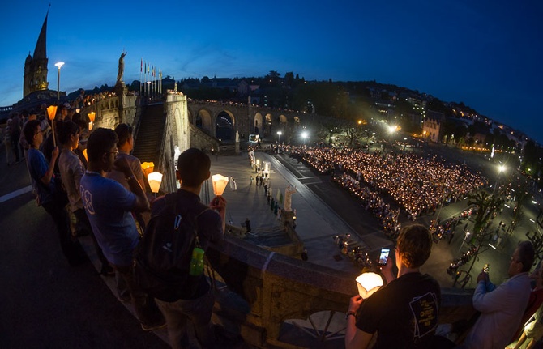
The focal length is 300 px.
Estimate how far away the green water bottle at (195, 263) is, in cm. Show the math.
Endpoints: (198, 246), (196, 276)
Actual size ≈ 19.9 cm
Size in the image = sqrt((198 - 196)^2 + (276 - 246)^2) = 30 px
Depth = focal length * actual size / size in the image = 300 * 19.9 / 30 = 199.0 cm
